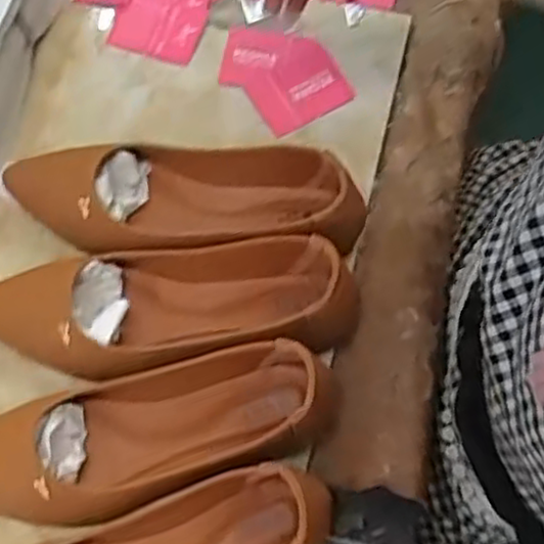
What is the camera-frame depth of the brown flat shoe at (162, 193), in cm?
52.6
